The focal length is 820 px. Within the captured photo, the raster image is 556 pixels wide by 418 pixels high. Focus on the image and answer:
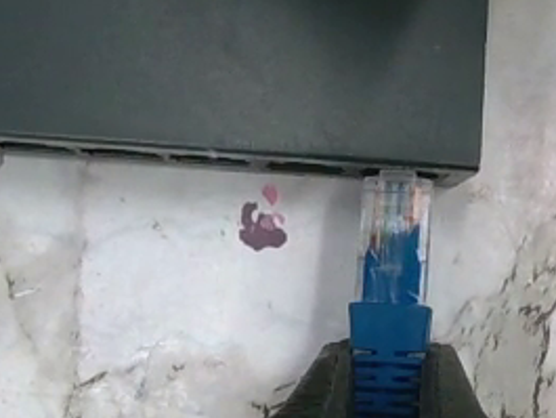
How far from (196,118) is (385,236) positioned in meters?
0.04

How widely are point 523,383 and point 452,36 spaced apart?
6.6 cm

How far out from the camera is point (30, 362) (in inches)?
6.13

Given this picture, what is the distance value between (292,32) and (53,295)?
0.07m

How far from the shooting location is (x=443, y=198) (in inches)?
6.11

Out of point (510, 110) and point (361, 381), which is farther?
point (510, 110)

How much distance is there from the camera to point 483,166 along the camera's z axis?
0.15 metres

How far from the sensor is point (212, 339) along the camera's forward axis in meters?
0.15

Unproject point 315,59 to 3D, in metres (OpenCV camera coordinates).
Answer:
(0.006, -0.024, 0.135)

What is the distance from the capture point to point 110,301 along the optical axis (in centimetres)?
15.6

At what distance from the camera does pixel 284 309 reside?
154 millimetres

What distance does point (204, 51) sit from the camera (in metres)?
0.14

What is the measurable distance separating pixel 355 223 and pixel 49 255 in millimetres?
56

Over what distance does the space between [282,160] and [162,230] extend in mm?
31

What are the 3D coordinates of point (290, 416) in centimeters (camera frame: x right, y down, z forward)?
(0.2, 2.7, 10.7)

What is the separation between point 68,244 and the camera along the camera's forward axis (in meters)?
0.16

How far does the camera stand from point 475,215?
15.4cm

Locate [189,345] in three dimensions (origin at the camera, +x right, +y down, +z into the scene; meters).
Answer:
(-0.016, 0.025, 0.154)

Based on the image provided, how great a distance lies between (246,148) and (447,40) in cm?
3.7
